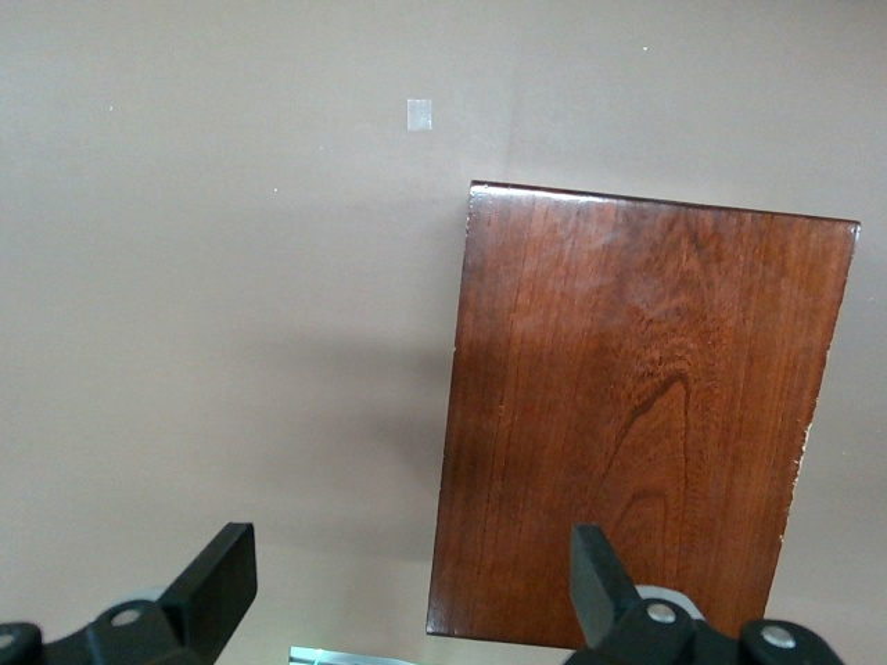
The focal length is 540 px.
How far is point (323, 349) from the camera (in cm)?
58.9
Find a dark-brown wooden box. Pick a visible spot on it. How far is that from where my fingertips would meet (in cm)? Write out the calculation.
Where the fingertips would meet: at (414, 541), depth ≈ 16.4 cm
Dark-brown wooden box: at (642, 340), depth ≈ 36.6 cm
Ahead = object depth − fingertip depth = 36.6 − 16.4 = 20.2 cm
Right of the fingertips ≈ 14.3 cm
Down from the fingertips ≈ -6.1 cm
Total distance = √(ahead² + right² + down²) = √(20.2² + 14.3² + (-6.1)²) = 25.5 cm
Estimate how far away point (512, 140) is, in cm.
54.0
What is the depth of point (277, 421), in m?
0.606
